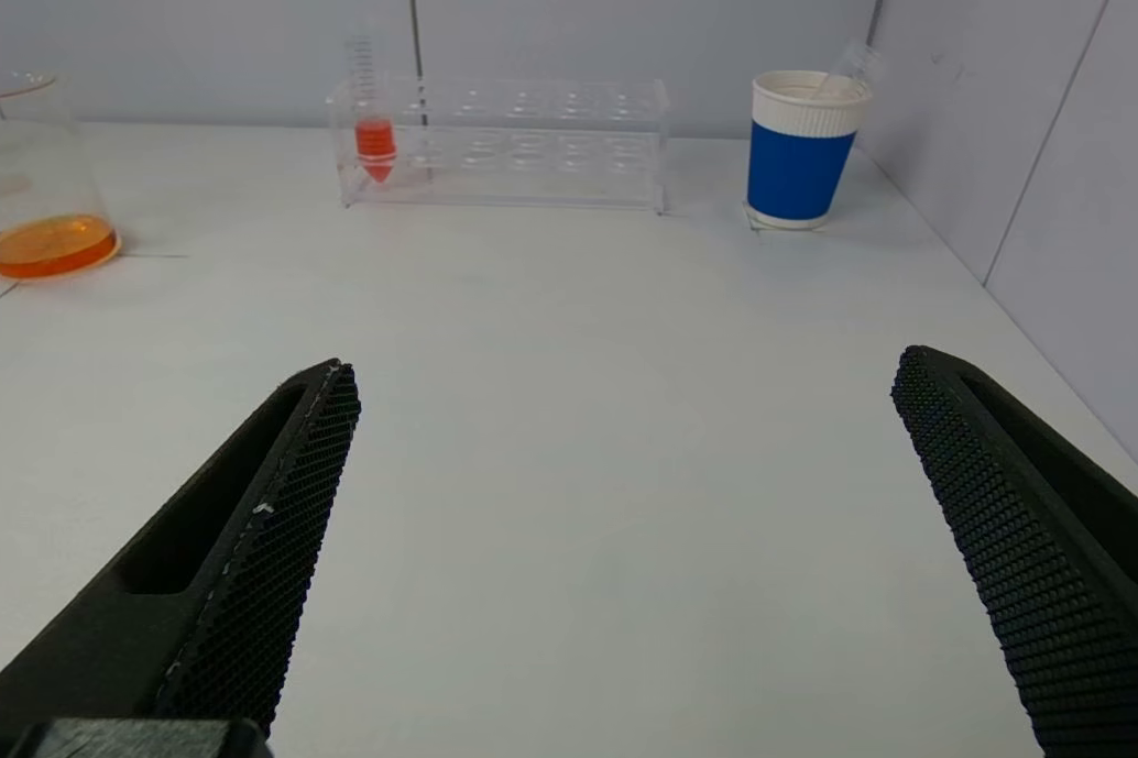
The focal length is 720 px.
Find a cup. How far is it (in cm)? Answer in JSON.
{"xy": [802, 122], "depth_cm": 45.3}
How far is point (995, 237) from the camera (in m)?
0.44
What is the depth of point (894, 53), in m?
0.59
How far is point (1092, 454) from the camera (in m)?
0.33
